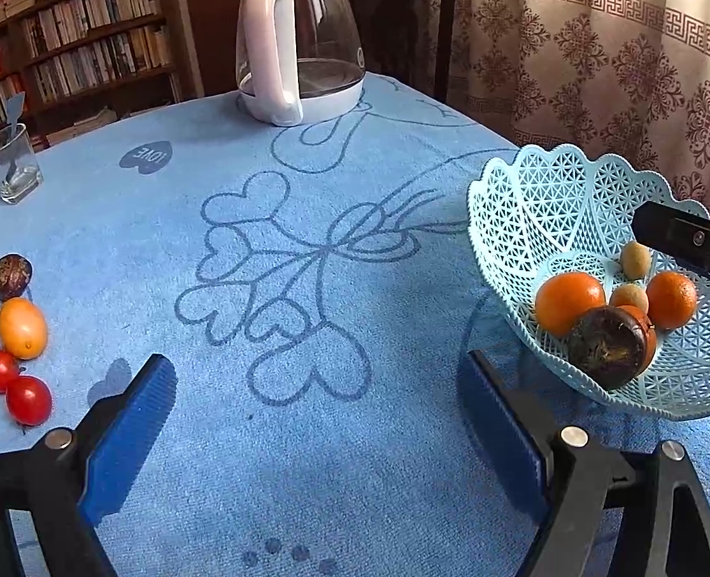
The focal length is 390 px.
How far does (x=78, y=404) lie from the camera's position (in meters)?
0.171

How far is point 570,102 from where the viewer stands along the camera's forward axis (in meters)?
0.749

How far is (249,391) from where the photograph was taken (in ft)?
0.607

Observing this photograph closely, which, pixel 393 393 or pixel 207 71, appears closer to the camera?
pixel 393 393

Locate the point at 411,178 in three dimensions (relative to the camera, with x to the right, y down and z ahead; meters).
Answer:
(0.047, -0.089, 0.309)

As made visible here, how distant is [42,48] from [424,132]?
193.9 centimetres

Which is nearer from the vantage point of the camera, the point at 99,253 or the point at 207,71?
the point at 99,253

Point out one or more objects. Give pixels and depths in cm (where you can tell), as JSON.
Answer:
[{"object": "kettle", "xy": [297, 39], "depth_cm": 33.8}, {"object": "small orange-yellow fruit", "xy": [23, 328], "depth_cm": 17.3}, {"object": "dark round fruit", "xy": [11, 276], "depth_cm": 21.1}, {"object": "blue tablecloth", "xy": [255, 465], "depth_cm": 15.9}, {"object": "glass", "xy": [11, 167]}, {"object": "light blue basket", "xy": [530, 205], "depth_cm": 24.9}]

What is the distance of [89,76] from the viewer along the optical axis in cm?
131.6

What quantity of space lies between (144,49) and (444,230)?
1772 millimetres

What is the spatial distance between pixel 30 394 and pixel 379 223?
0.811 ft

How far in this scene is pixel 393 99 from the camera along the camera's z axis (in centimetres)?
43.3

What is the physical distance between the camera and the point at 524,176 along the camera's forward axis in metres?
0.246

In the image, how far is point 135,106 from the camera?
1543 mm

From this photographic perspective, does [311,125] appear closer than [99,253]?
No

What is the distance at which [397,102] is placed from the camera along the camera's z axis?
1.395ft

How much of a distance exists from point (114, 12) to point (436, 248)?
1831 mm

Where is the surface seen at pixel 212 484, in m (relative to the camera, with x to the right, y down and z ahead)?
(-0.060, 0.089, 0.150)
